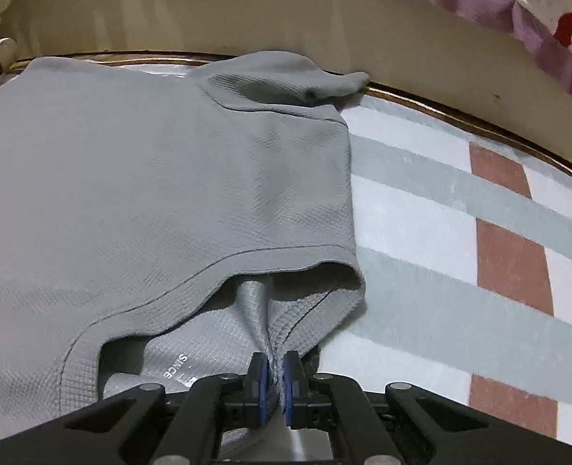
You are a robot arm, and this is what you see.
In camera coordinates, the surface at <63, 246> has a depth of 19cm.
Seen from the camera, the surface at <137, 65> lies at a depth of 44cm.
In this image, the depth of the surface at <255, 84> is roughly 33cm.
